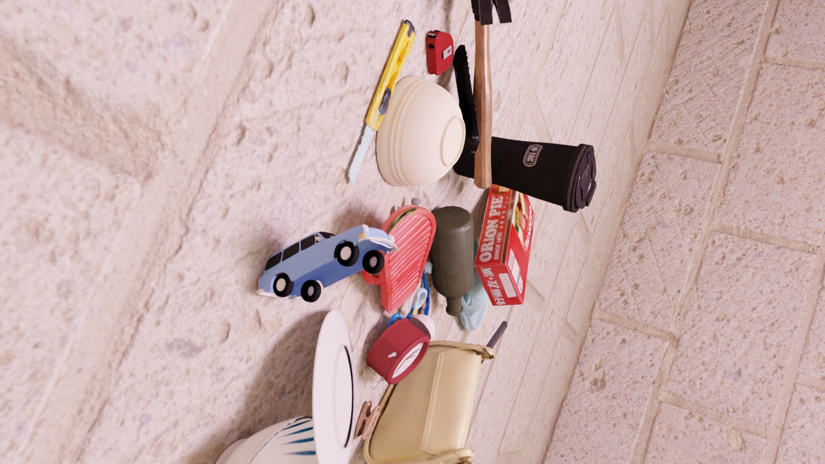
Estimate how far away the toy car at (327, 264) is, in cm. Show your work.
Edge pixels: (258, 293), (391, 235)
Real size across the view ≈ 14.7 cm
Apparent size = √((391 − 258)² + (293 − 235)²) = 145 px
Focal length ≈ 590 px
Depth = focal length × real size / apparent size = 590 × 14.7 / 145 = 59.8 cm
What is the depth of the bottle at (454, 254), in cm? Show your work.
Edge pixels: (452, 206), (452, 316)
Real size across the view ≈ 18.4 cm
Apparent size = 316 − 206 = 110 px
Depth = focal length × real size / apparent size = 590 × 18.4 / 110 = 98.7 cm
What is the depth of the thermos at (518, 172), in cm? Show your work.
Edge pixels: (453, 167), (595, 179)
Real size across the view ≈ 22.7 cm
Apparent size = √((595 − 453)² + (179 − 167)²) = 143 px
Depth = focal length × real size / apparent size = 590 × 22.7 / 143 = 93.7 cm
